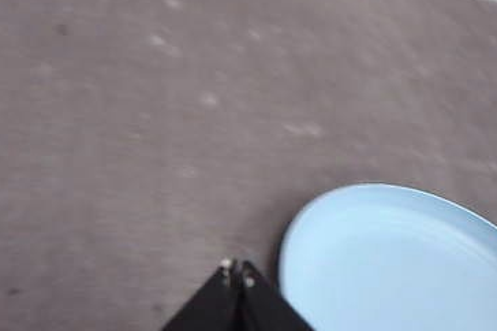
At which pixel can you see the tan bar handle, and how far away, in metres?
I'd need a view that shows the tan bar handle, and this one doesn't.

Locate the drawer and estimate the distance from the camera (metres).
I can't tell, because I don't see any drawer.

